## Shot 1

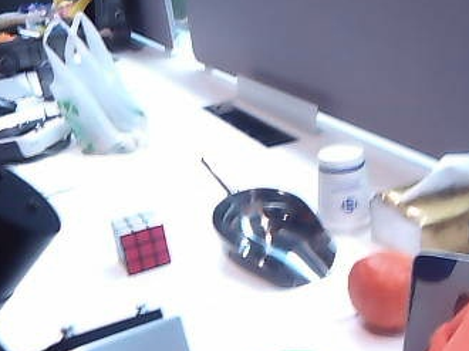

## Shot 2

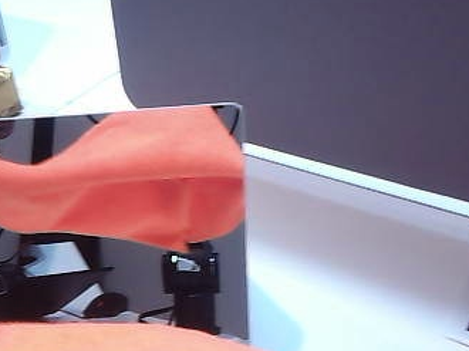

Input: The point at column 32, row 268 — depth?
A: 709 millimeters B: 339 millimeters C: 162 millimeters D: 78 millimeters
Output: B
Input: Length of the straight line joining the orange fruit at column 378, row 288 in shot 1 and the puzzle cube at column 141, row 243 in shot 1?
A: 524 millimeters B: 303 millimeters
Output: B
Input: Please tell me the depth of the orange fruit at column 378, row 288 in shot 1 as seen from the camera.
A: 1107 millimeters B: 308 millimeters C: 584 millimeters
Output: C
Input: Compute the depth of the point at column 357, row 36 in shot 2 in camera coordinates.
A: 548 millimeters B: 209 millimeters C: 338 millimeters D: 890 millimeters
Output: A
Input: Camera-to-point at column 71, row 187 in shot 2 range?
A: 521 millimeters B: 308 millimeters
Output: B
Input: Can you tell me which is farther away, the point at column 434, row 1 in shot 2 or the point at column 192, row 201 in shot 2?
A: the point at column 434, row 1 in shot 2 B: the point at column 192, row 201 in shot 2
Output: A
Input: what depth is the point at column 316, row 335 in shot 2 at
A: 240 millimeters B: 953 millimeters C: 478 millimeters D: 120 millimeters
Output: C
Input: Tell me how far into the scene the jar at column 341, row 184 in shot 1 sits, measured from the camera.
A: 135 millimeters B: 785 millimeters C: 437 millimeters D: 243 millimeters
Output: B
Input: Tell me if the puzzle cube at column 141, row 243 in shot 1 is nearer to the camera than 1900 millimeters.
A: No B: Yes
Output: B
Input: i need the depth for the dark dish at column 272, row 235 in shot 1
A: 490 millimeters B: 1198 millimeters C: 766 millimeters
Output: C
